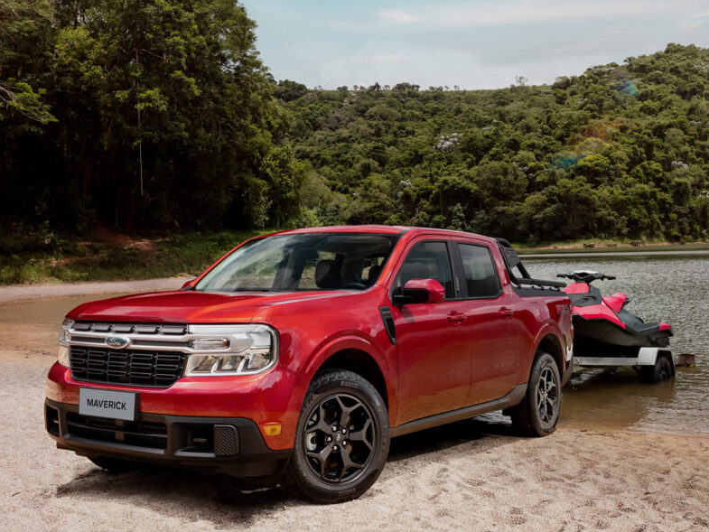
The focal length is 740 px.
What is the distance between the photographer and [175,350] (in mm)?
4397

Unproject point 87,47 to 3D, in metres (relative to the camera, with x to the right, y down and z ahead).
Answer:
(-13.01, -10.63, 35.51)

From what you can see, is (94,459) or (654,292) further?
(654,292)

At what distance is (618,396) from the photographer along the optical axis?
10.8m

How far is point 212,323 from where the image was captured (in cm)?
438

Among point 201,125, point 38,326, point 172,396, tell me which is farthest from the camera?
point 201,125

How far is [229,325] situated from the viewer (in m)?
4.40

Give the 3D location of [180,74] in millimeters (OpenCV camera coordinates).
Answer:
(-8065, -8850, 33904)

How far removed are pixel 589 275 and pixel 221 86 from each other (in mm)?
30235

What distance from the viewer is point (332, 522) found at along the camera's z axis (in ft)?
14.7

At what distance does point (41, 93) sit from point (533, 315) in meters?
30.5

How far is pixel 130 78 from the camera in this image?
113ft

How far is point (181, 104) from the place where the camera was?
3687 cm

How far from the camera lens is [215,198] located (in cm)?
4843

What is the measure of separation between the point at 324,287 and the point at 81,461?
246 centimetres

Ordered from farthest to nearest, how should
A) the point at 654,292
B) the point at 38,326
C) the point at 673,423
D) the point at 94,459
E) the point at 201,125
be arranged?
1. the point at 201,125
2. the point at 654,292
3. the point at 38,326
4. the point at 673,423
5. the point at 94,459

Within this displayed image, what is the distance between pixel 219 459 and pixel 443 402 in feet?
7.23

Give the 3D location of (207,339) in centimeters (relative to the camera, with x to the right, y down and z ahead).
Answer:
(-88, 44, 437)

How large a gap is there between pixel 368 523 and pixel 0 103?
28.1 m

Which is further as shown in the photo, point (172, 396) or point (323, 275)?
point (323, 275)

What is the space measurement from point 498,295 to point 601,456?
5.75ft

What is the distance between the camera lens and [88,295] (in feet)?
90.0

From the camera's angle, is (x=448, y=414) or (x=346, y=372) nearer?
(x=346, y=372)
